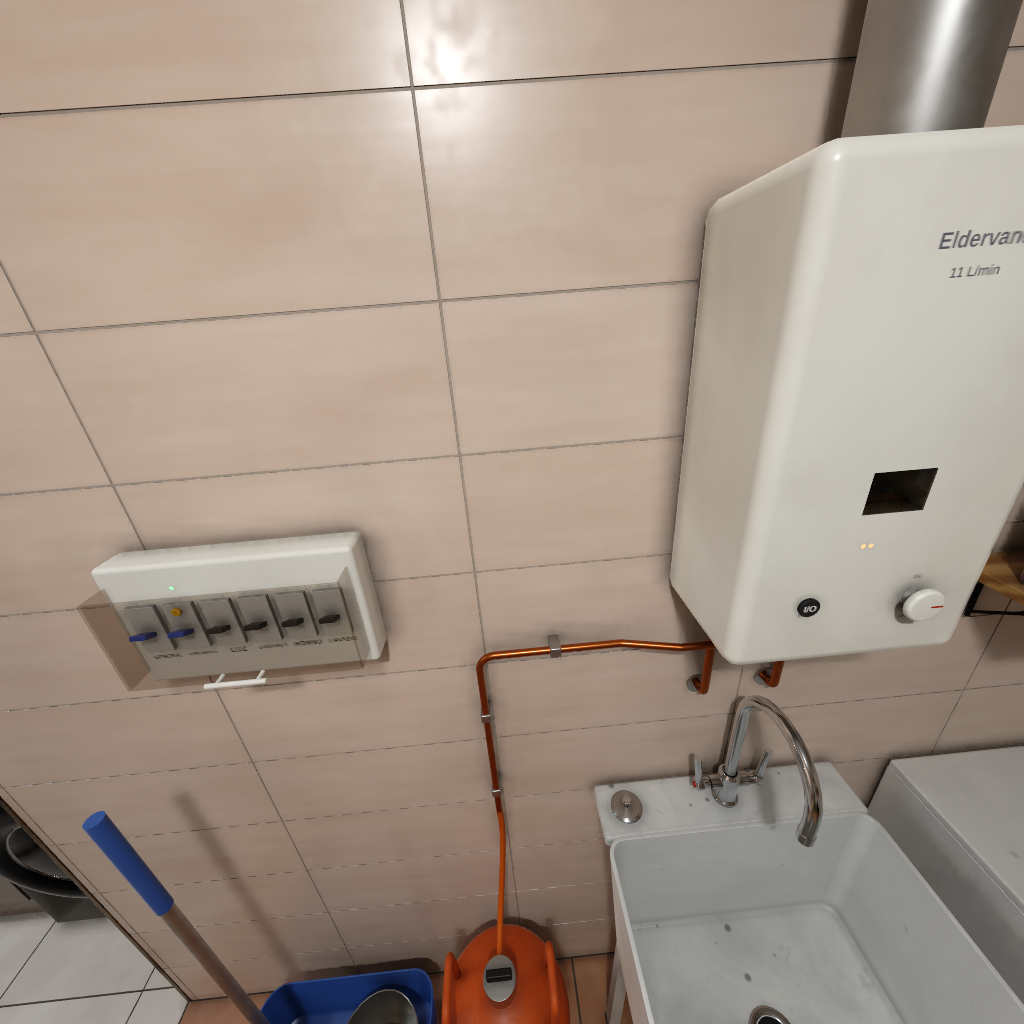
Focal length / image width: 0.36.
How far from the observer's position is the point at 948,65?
0.35 meters

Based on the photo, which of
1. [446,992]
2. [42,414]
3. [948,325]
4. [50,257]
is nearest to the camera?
[948,325]

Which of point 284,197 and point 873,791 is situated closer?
point 284,197

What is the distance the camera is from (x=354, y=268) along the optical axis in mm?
518

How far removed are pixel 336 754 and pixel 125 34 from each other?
3.589ft

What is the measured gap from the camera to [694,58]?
456 millimetres

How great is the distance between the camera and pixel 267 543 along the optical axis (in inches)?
25.32

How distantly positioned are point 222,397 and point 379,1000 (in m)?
1.58

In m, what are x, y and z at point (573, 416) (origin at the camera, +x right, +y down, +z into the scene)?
(0.090, -0.140, 0.610)

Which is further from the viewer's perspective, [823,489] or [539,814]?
[539,814]

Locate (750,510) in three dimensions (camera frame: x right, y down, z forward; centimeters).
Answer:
(26.9, -0.2, 47.1)

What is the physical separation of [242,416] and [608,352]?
51.8 centimetres

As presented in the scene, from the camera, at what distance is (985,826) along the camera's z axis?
84.2cm

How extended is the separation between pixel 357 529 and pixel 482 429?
0.26 meters

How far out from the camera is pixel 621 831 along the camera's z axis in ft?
2.86

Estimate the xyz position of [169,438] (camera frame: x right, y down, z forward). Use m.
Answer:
(-0.485, -0.104, 0.590)

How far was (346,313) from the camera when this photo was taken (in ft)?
1.76

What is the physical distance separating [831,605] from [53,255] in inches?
40.53

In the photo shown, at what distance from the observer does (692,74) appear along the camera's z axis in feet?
1.51

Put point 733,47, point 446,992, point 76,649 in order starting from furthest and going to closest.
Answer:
point 446,992, point 76,649, point 733,47

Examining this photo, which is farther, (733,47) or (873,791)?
(873,791)

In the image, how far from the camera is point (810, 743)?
953 millimetres

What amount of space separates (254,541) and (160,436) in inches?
7.48
